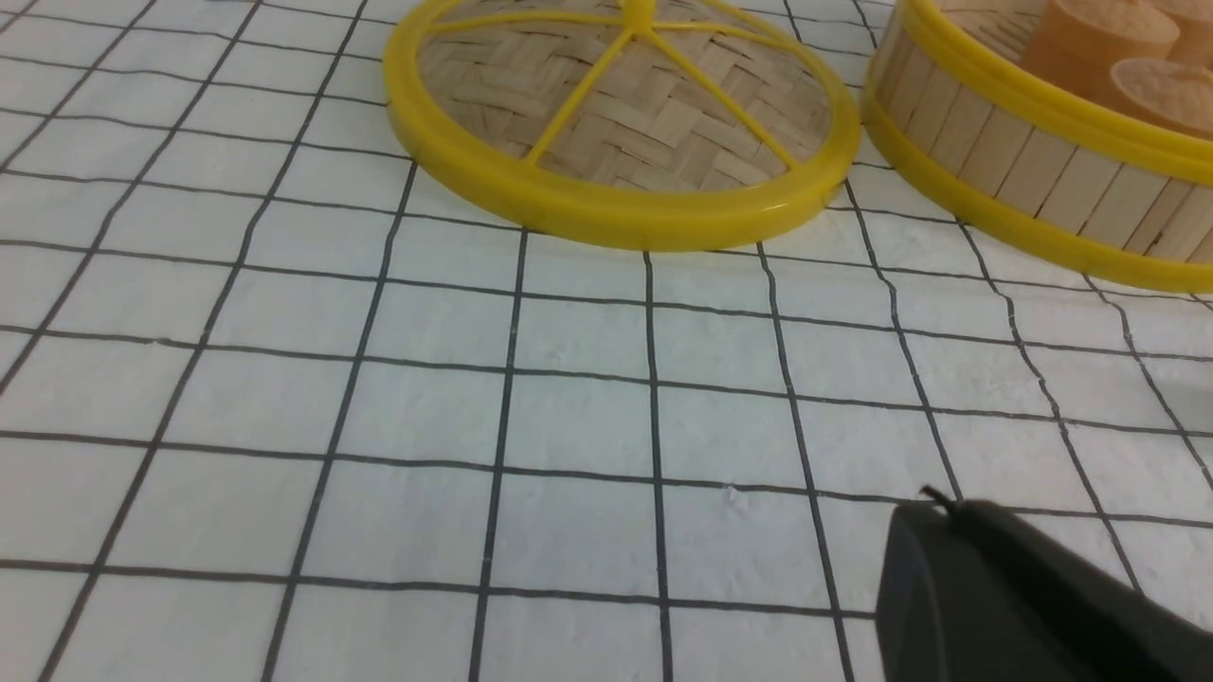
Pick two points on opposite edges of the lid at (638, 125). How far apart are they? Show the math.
True size ≈ 20.4 cm
Endpoints: (397, 125), (858, 125)
Size in the image = 858 - 397 = 461 px
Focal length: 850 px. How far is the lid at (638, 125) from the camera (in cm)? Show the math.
Depth = focal length × true size / size in the image = 850 × 20.4 / 461 = 37.6 cm
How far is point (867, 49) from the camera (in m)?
0.482
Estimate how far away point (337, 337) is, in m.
0.271
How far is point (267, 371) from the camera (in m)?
0.257
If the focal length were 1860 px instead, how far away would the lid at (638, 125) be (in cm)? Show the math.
Depth = focal length × true size / size in the image = 1860 × 20.4 / 461 = 82.3 cm
